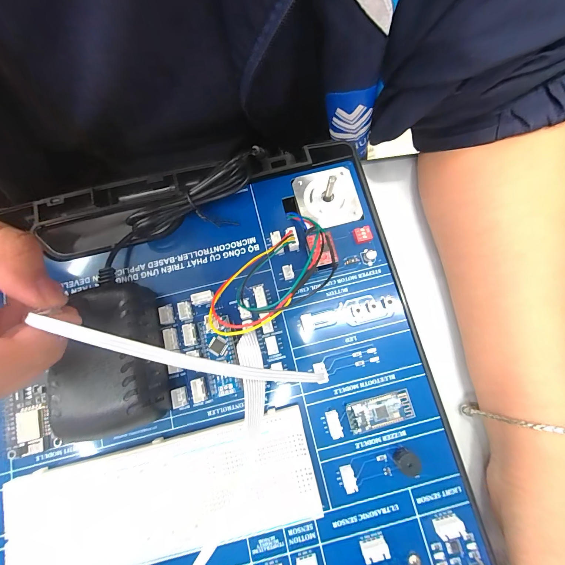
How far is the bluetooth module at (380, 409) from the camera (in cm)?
16.6
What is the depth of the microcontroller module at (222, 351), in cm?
17.1
